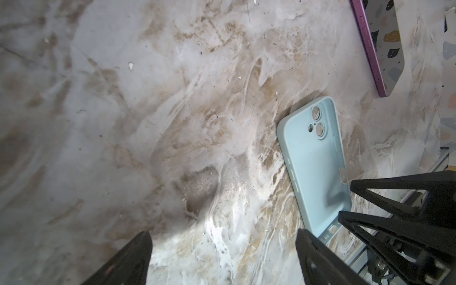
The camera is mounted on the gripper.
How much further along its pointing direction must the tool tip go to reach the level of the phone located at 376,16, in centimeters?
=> 17.3 cm
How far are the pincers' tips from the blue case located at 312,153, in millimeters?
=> 134 mm
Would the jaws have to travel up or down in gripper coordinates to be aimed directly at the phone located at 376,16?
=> up
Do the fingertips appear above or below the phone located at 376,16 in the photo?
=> below
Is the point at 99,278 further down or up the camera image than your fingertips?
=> down
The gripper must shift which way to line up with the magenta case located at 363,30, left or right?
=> right
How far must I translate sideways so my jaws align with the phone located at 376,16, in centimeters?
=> right 18.2 cm
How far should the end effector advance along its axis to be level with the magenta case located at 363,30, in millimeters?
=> 166 mm
